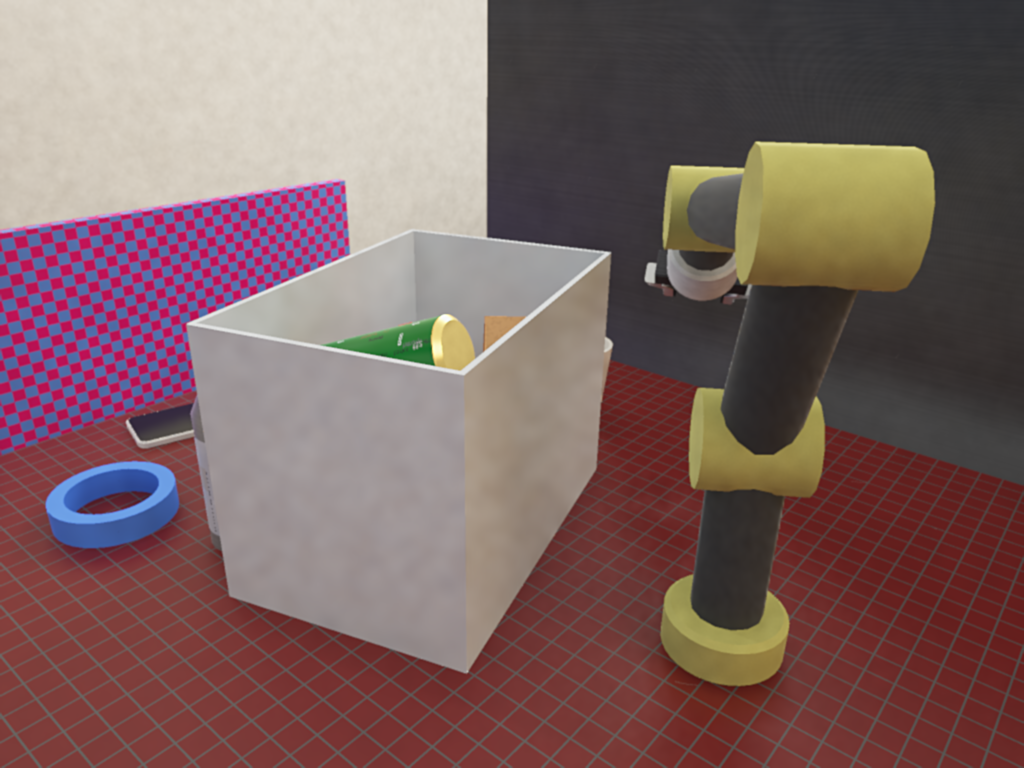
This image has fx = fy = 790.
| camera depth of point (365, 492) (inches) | 20.1 |
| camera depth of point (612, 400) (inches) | 37.0 |
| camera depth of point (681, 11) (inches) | 38.3 |
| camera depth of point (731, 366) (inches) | 17.6 |
